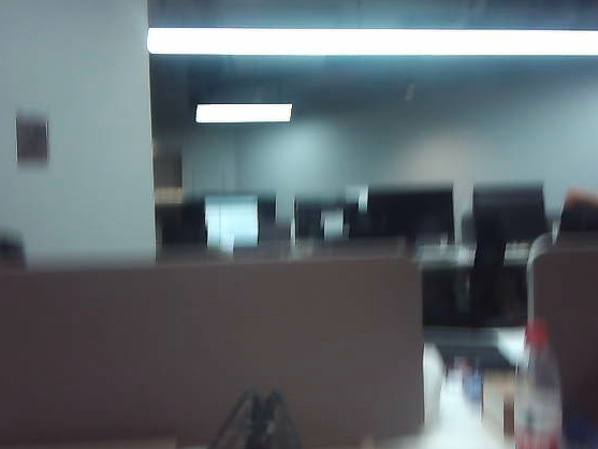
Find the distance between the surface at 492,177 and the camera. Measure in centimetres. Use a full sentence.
The camera is separated from the surface at 492,177 by 444.0 centimetres.
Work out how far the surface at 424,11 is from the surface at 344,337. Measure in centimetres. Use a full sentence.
A straight line from the surface at 424,11 to the surface at 344,337 would be 402.8 centimetres long.
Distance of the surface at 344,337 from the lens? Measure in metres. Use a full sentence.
Along the camera's viewing axis, the surface at 344,337 is 0.843 metres out.
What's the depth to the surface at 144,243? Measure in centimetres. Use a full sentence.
Along the camera's viewing axis, the surface at 144,243 is 227.5 centimetres out.
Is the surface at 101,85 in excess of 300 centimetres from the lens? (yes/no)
no
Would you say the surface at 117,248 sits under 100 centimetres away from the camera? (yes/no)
no
